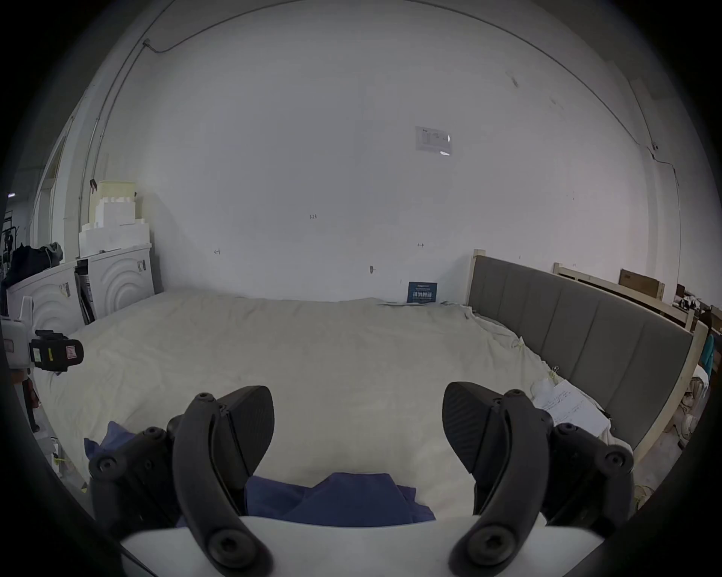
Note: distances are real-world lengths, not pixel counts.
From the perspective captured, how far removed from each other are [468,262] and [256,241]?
1298 mm

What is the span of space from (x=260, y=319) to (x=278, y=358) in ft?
1.09

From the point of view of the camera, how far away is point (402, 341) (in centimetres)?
74.1

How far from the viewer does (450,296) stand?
1.27 meters

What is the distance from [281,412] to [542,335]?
815 mm

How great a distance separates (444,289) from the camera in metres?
1.25

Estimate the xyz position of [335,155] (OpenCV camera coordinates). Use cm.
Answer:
(-14.1, -74.8, 104.3)

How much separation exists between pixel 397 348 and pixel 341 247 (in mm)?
688

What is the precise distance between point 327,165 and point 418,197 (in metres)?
0.54

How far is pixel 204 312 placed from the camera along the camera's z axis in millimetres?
862

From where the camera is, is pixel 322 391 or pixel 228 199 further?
pixel 228 199

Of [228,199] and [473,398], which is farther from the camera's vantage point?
[228,199]

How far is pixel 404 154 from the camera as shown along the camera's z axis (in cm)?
104.6

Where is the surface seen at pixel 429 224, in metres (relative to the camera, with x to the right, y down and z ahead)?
(0.391, -0.375, 1.154)

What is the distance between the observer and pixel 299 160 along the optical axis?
1.04m

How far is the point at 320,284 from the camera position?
48.46 inches

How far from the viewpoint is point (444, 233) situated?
117.0cm

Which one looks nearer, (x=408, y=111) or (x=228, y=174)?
(x=408, y=111)

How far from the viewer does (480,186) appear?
1091 millimetres

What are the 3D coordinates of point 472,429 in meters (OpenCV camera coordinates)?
(0.049, 0.062, 0.072)

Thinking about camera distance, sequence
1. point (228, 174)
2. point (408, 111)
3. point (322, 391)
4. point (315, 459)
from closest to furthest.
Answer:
1. point (315, 459)
2. point (322, 391)
3. point (408, 111)
4. point (228, 174)

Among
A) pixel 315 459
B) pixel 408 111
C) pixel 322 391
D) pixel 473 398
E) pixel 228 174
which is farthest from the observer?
pixel 228 174

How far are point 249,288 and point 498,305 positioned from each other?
4.531 feet
